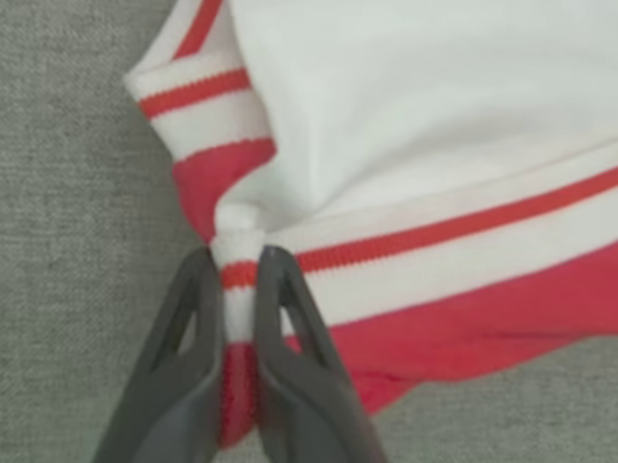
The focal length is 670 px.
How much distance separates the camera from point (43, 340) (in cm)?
12.5

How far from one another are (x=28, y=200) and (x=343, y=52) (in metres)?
0.069

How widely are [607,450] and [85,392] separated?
121 mm

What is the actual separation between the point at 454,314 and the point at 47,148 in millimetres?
89

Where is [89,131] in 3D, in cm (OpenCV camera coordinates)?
(-4.4, -2.0, 12.9)

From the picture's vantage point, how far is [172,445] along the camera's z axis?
6.9 cm

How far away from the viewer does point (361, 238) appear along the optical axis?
13.6 cm

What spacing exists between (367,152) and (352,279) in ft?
0.082

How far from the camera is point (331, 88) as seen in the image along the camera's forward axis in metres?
0.131

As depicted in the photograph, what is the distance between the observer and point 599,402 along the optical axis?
16.5 cm

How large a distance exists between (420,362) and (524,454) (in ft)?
0.123

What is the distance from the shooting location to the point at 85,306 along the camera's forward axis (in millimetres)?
128

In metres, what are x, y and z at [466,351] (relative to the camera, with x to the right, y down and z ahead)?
(0.033, 0.026, 0.149)

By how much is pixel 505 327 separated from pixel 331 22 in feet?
0.242

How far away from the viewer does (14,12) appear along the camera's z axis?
125 mm

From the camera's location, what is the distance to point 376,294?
13.6cm

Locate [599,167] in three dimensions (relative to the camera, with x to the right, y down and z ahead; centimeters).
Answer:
(6.4, -1.5, 15.9)

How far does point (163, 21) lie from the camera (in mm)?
134
